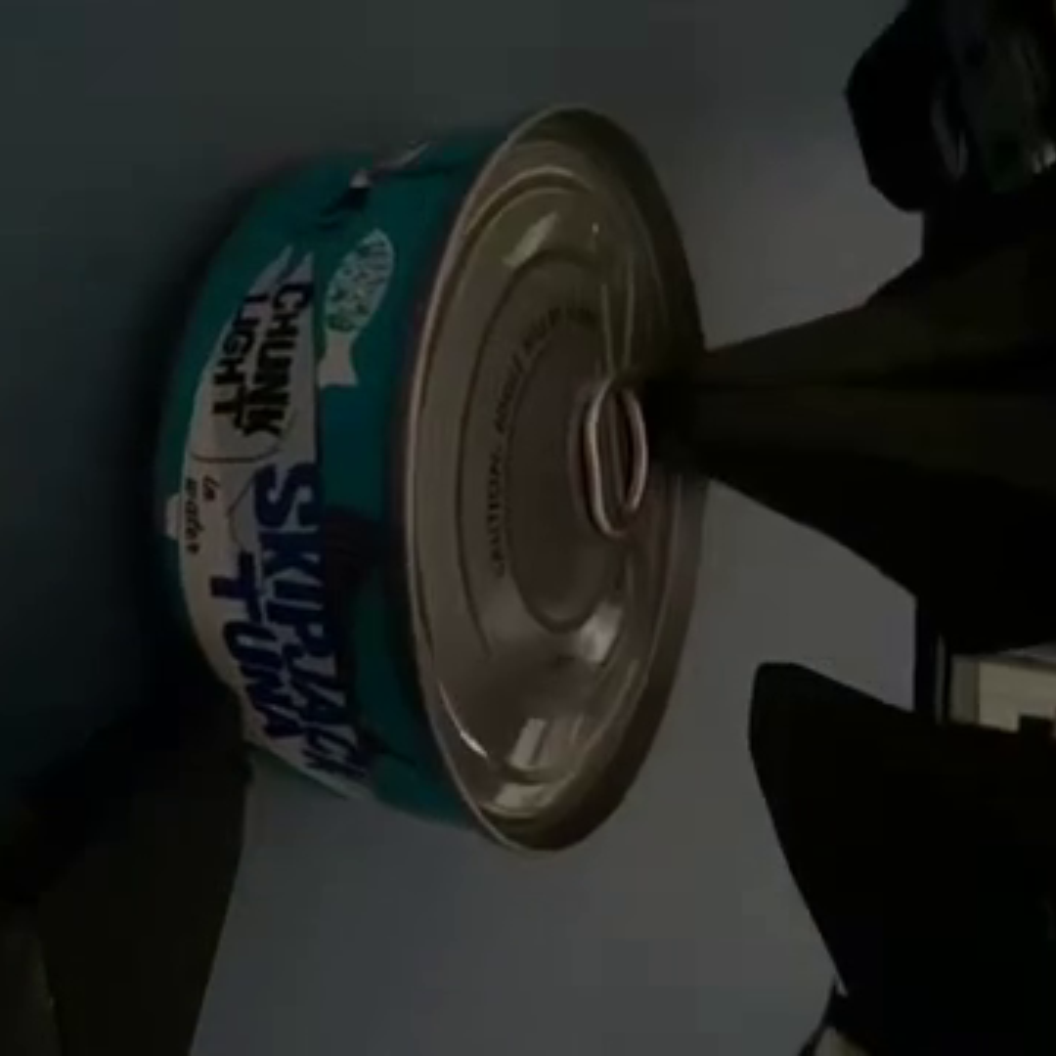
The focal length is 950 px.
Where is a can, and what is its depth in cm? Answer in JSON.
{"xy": [435, 526], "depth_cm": 9.3}
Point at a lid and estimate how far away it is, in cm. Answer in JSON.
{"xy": [552, 526], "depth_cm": 11.4}
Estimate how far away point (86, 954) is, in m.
0.065
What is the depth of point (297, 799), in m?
0.121
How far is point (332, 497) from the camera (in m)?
0.092
